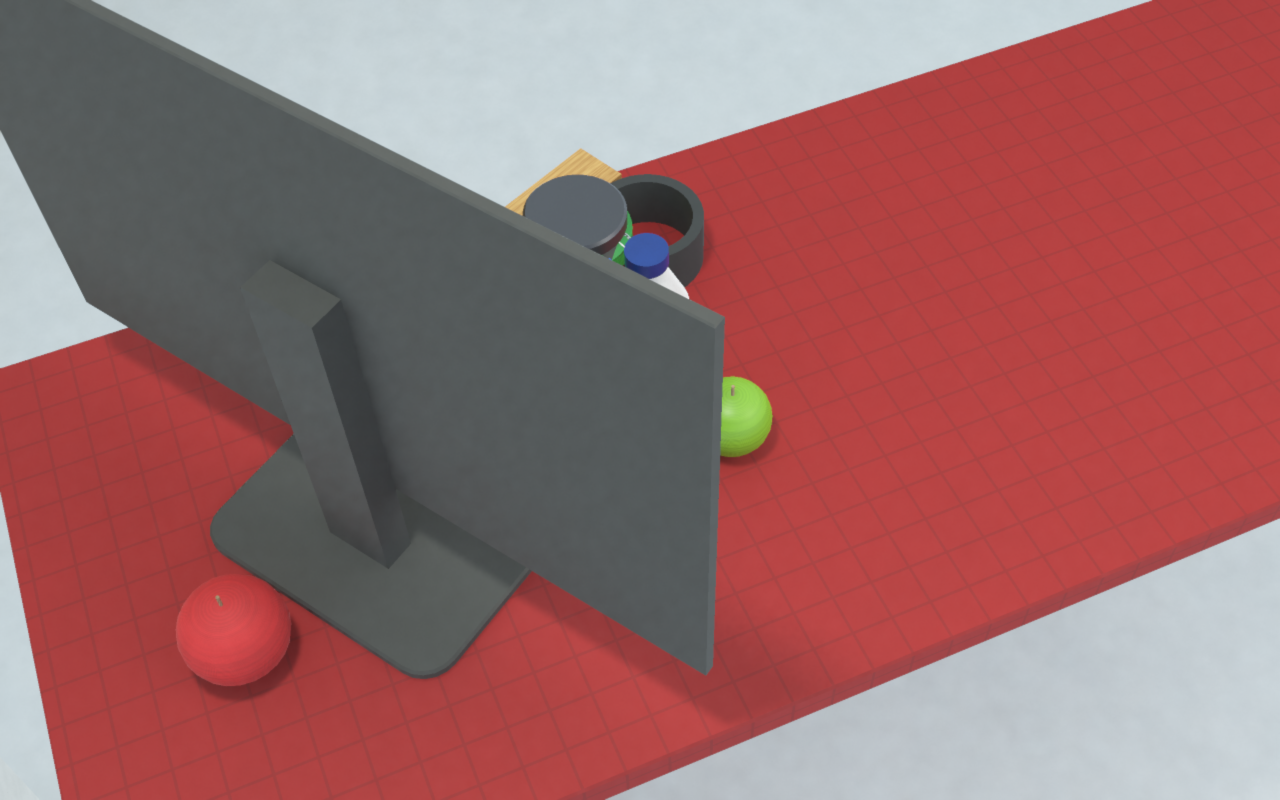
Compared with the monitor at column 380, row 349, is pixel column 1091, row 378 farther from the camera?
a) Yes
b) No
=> a)
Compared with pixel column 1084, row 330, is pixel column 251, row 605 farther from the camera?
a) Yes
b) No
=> b)
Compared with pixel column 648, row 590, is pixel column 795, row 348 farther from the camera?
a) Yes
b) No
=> a)
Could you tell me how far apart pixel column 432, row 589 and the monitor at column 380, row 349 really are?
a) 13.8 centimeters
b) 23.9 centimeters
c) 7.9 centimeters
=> b)
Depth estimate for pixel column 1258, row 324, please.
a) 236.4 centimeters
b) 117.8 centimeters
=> b)
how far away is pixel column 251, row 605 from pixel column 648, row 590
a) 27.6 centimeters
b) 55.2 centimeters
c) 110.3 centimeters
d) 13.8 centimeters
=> a)
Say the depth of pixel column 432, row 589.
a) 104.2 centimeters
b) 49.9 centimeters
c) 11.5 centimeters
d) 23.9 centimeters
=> a)
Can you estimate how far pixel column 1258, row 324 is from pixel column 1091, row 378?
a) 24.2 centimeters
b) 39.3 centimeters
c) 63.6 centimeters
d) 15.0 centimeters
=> d)
